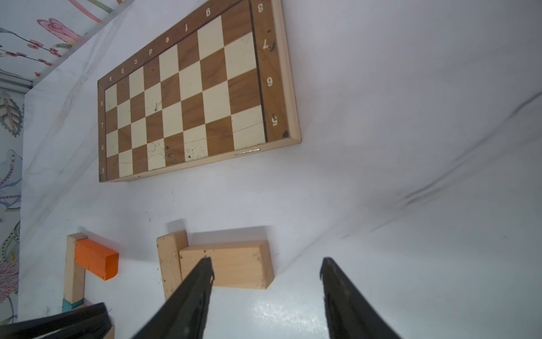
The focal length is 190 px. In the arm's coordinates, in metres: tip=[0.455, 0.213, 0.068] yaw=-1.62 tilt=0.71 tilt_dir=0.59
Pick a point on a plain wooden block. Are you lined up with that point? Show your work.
Plain wooden block: at (241, 260)
Where the gripper would land if lowered straight down: (298, 240)
Gap right in the picture ≈ -0.041 m
Gap up in the picture ≈ -0.016 m
Picture right, in the arm's axes = (cos(yaw), sin(yaw)) = (cos(-1.62), sin(-1.62)) = (-0.049, -0.999)
Picture up, in the arm's axes = (-sin(yaw), cos(yaw)) = (0.999, -0.049)
Move = gap right * picture right + gap up * picture up = -0.041 * (-0.049, -0.999) + (-0.016) * (0.999, -0.049) = (-0.014, 0.042) m
Target = tip + move = (0.455, 0.213) + (-0.014, 0.042) = (0.441, 0.255) m
Length of the move = sqrt((-0.014)^2 + 0.042^2) = 0.044 m
Lined up (within 0.02 m)? 0.044 >= 0.02, so no
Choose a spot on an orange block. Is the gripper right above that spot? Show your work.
Orange block: at (96, 258)
Where the gripper would land if lowered straight down: (298, 240)
Gap right in the picture ≈ -0.266 m
Gap up in the picture ≈ -0.055 m
Picture right, in the arm's axes = (cos(yaw), sin(yaw)) = (cos(-1.62), sin(-1.62)) = (-0.049, -0.999)
Picture up, in the arm's axes = (-sin(yaw), cos(yaw)) = (0.999, -0.049)
Move = gap right * picture right + gap up * picture up = -0.266 * (-0.049, -0.999) + (-0.055) * (0.999, -0.049) = (-0.042, 0.268) m
Target = tip + move = (0.455, 0.213) + (-0.042, 0.268) = (0.413, 0.481) m
Length of the move = sqrt((-0.042)^2 + 0.268^2) = 0.271 m
Lined up (within 0.02 m)? 0.271 >= 0.02, so no
